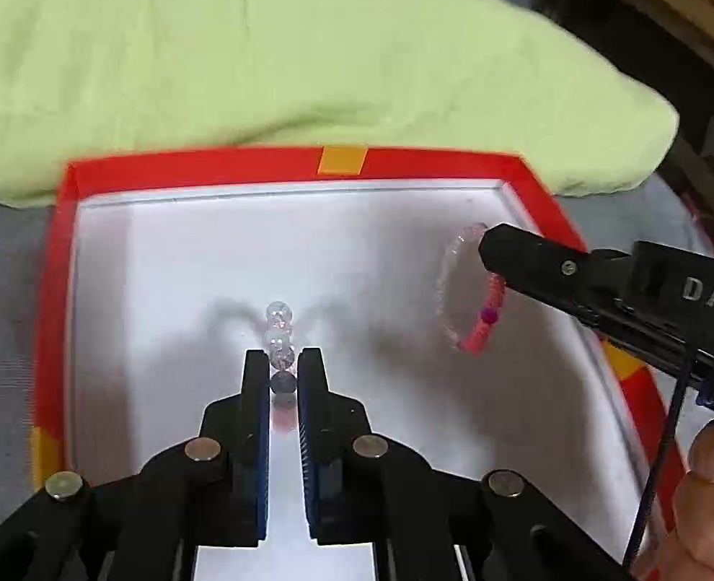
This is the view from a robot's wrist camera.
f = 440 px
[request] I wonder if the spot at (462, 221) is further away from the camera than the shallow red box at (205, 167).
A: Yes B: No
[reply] A
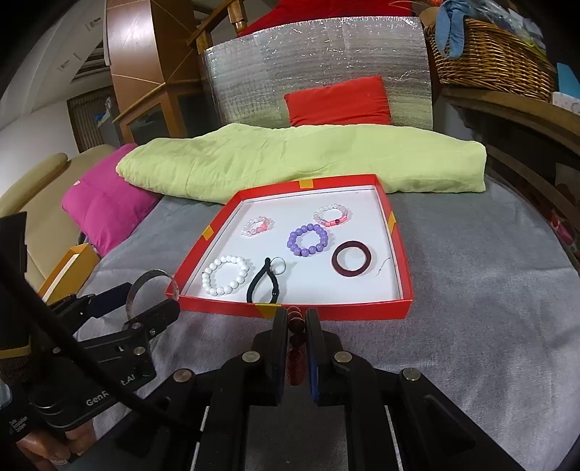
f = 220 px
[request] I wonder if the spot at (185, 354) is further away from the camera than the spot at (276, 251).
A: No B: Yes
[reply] A
